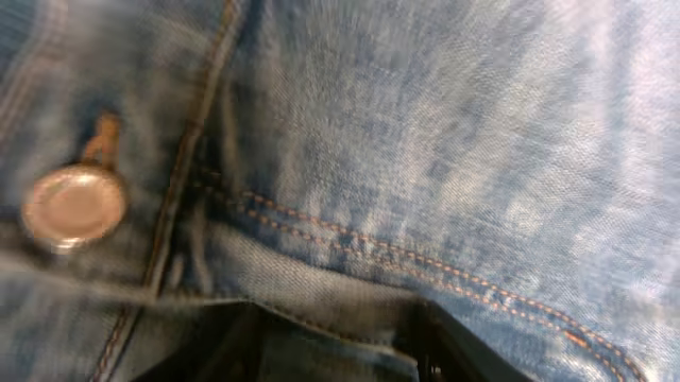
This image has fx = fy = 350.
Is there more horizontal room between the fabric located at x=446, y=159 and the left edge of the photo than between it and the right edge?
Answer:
yes
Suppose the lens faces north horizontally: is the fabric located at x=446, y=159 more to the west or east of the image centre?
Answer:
east
